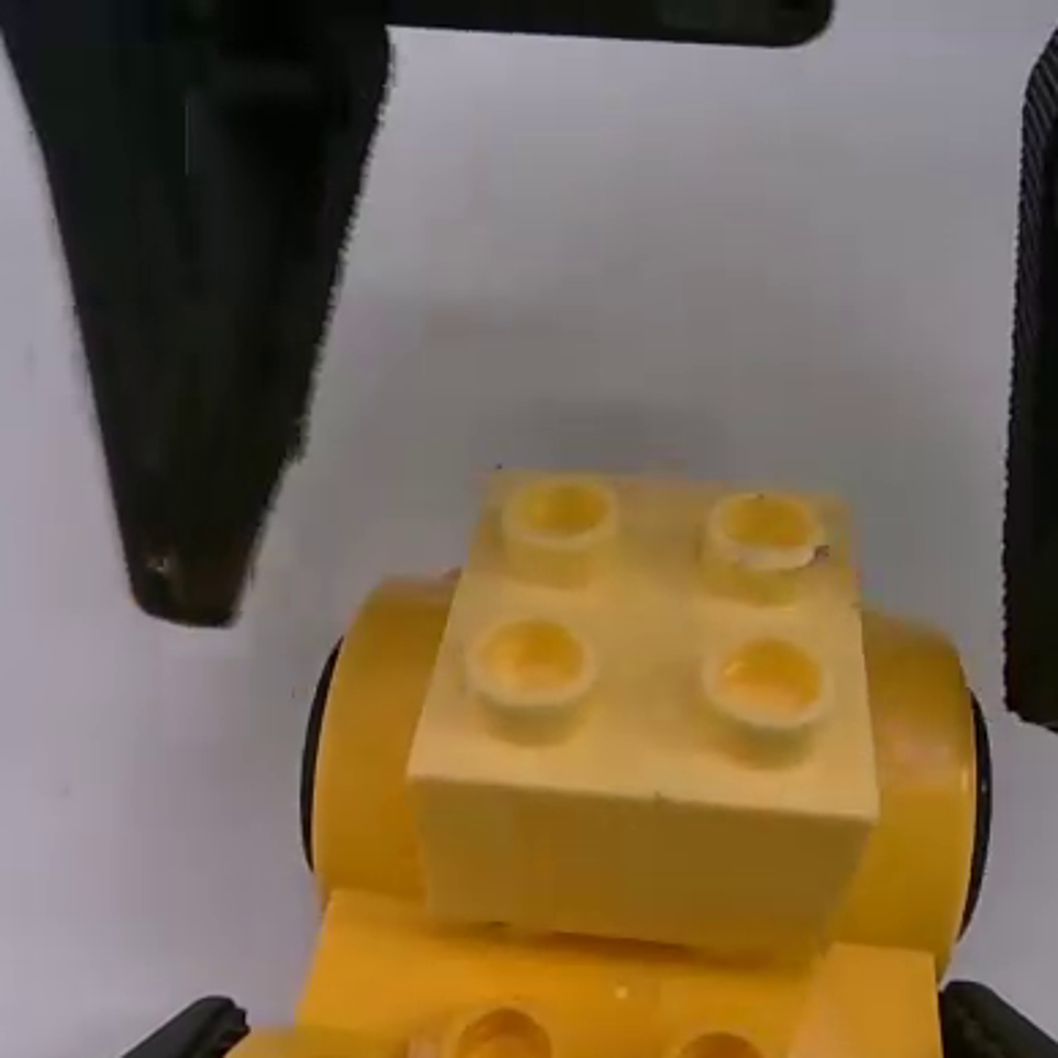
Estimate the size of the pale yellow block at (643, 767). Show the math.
Physical size ≈ 3.7 cm
Opposite edges: (624, 940), (675, 485)
Apparent size = sqrt((675 - 624)^2 + (940 - 485)^2) = 458 px
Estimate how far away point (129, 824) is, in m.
0.116
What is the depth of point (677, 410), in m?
0.163
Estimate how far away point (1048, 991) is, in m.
0.104
